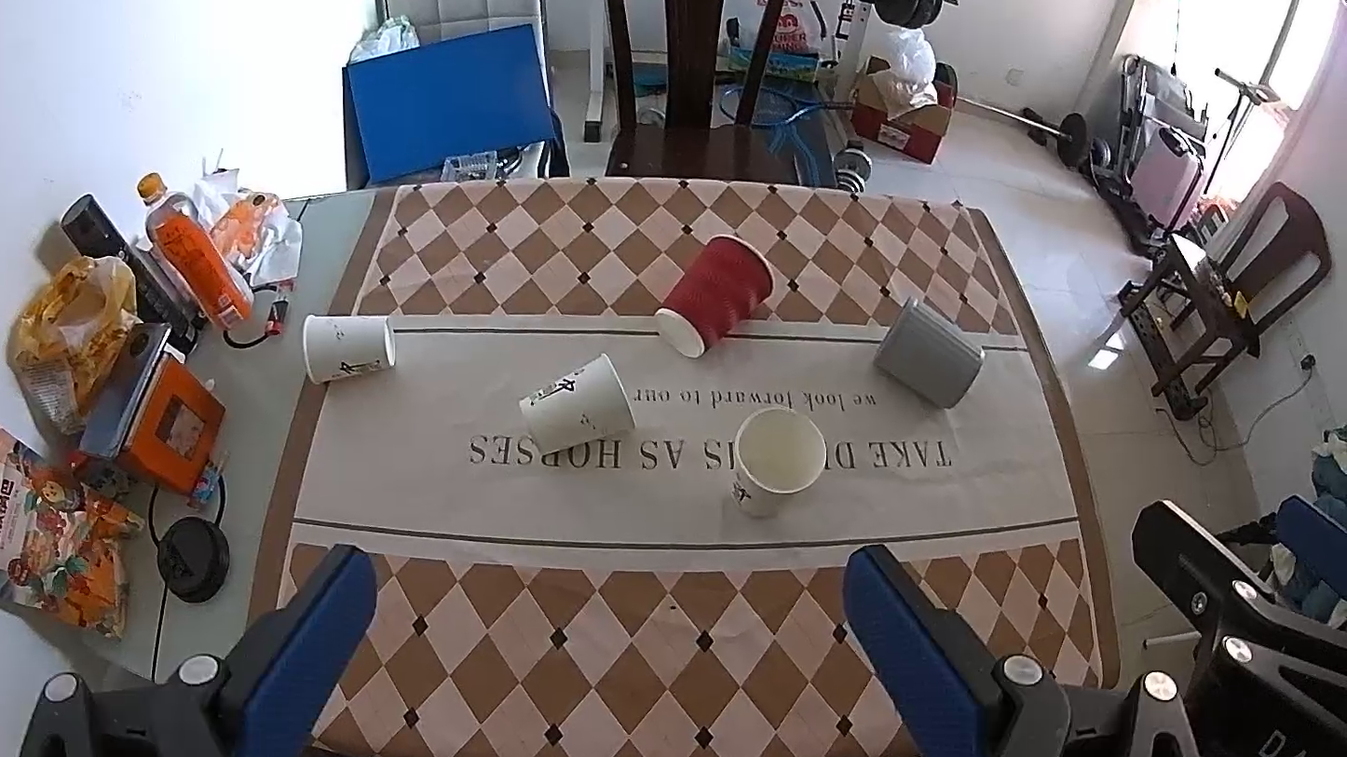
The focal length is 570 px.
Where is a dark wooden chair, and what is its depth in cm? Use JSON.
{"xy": [695, 59], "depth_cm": 124.5}
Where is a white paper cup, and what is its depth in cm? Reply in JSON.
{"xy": [775, 457], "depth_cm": 48.0}
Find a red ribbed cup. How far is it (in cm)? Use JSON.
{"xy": [714, 296], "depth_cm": 56.1}
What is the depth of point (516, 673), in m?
0.432
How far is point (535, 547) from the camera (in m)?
0.492
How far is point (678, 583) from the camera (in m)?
0.473
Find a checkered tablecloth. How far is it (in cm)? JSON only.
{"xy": [602, 644], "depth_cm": 44.5}
